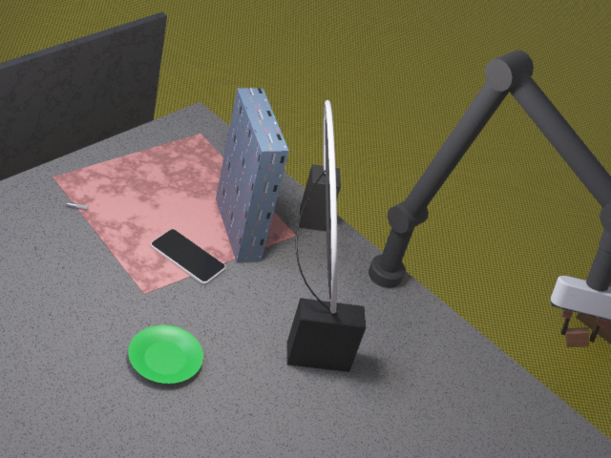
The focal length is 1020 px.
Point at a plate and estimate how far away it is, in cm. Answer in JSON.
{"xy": [165, 354], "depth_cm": 197.7}
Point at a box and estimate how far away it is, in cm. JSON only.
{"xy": [251, 174], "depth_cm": 206.2}
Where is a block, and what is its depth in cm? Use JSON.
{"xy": [577, 337], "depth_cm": 191.1}
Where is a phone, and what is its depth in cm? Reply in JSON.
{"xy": [188, 256], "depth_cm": 217.3}
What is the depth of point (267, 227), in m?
2.15
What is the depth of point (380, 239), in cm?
357.9
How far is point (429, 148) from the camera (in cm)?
403.0
